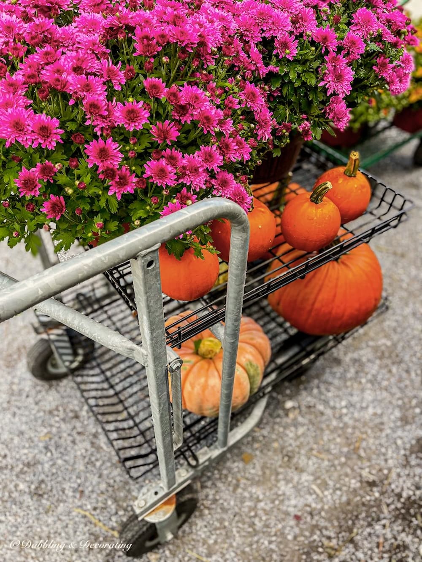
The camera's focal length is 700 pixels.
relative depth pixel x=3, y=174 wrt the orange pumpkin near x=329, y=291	-0.5 m
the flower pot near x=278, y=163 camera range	1.6 m
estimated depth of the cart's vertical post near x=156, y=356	1.3 m
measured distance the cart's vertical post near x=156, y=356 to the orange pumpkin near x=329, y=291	0.7 m
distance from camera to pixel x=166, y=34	1.3 m
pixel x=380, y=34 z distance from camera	1.5 m
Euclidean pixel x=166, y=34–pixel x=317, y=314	0.9 m
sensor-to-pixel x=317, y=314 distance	1.9 m
